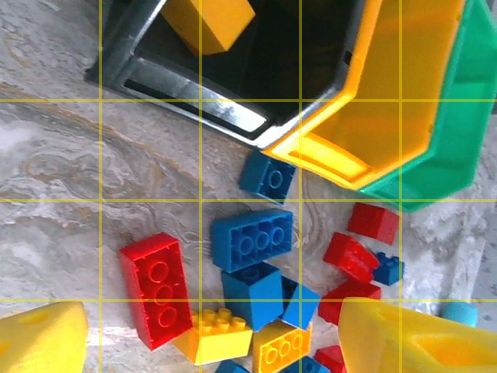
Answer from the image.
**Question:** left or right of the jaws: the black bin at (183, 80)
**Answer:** Left.

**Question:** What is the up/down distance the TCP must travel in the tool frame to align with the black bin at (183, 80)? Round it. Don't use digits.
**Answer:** Four centimetres up.

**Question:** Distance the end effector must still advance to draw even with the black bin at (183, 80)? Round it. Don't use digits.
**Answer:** Twelve centimetres.

